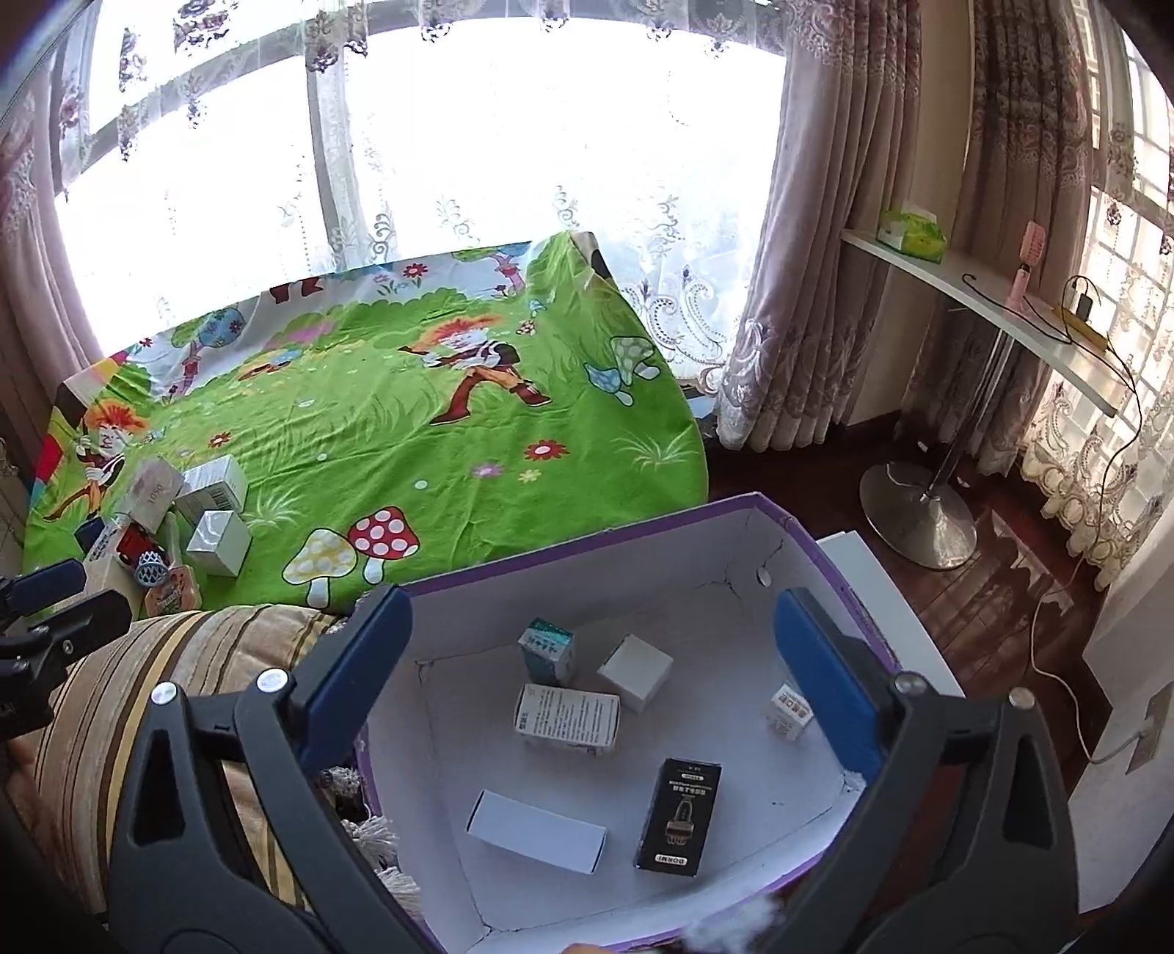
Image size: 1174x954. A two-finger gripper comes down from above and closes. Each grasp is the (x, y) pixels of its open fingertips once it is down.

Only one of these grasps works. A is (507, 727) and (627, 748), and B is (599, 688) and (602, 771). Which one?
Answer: A

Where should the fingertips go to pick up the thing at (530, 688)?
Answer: [[512, 723], [622, 743]]

